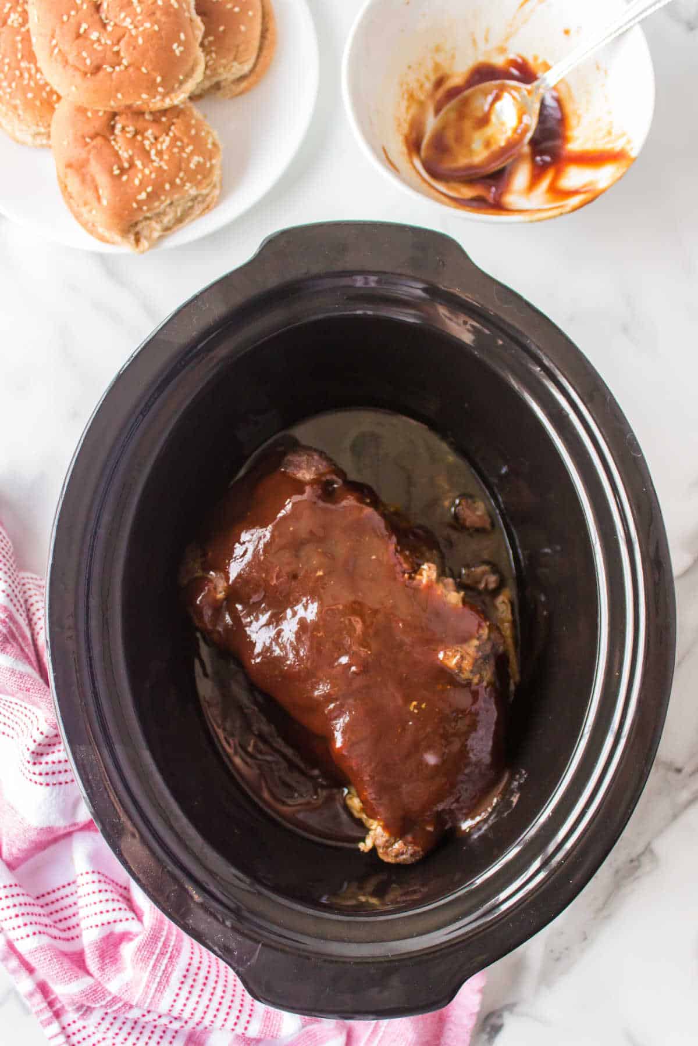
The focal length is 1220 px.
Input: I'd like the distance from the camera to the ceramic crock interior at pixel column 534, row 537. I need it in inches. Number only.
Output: 22.9
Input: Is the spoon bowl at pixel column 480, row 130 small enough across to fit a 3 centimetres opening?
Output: No
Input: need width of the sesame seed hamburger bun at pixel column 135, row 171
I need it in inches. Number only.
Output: 3.2
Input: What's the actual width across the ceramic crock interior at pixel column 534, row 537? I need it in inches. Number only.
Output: 8.5
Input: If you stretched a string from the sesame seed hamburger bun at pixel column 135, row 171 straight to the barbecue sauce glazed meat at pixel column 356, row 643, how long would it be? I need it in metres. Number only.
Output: 0.255
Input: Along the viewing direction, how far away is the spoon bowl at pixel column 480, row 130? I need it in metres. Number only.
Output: 0.600
